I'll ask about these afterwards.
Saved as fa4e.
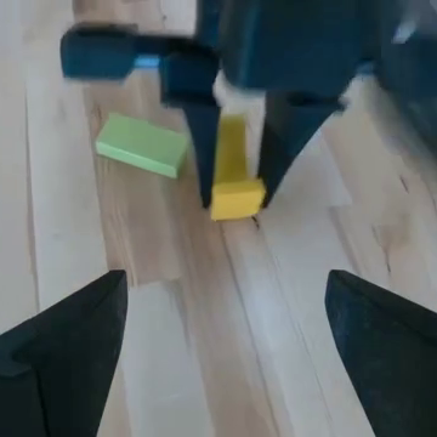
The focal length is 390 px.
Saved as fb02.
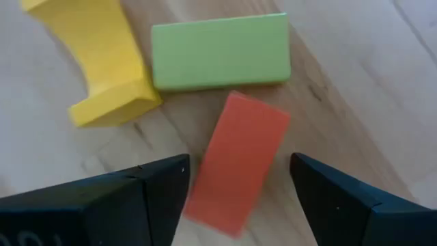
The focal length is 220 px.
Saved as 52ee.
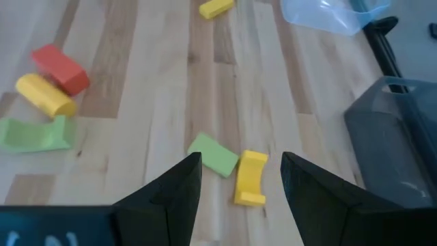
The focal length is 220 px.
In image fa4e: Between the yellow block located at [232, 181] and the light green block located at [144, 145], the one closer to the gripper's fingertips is the yellow block.
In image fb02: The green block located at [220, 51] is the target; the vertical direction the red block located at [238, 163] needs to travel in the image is up.
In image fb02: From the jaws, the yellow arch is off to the left as seen in the photo.
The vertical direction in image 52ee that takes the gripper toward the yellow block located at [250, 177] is down.
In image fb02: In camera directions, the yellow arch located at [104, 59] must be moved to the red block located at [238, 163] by 57 mm to the right, 44 mm down and 3 mm forward.
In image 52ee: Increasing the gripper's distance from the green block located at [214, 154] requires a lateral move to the right.
